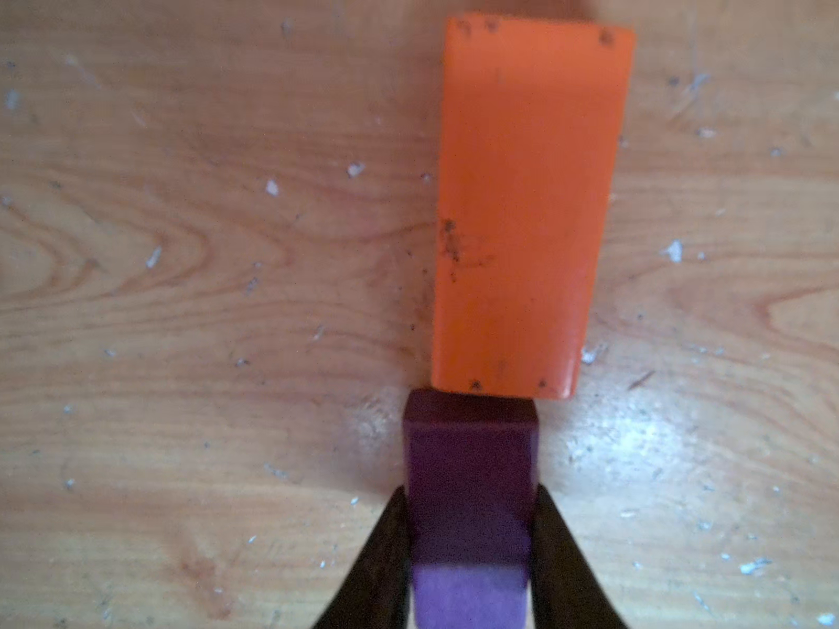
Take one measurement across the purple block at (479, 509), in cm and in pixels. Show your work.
Actual size ≈ 2.8 cm
Edges: (408, 509), (532, 509)
Size in the image = 532 − 408 = 124 px
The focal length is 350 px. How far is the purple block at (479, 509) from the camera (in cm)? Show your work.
Depth = focal length × actual size ÷ size in the image = 350 × 2.8 ÷ 124 = 7.9 cm
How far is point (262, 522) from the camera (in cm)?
10.1
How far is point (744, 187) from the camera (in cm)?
7.2
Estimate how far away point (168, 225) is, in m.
0.077
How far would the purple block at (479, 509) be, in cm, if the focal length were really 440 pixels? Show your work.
Depth = focal length × actual size ÷ size in the image = 440 × 2.8 ÷ 124 = 9.9 cm
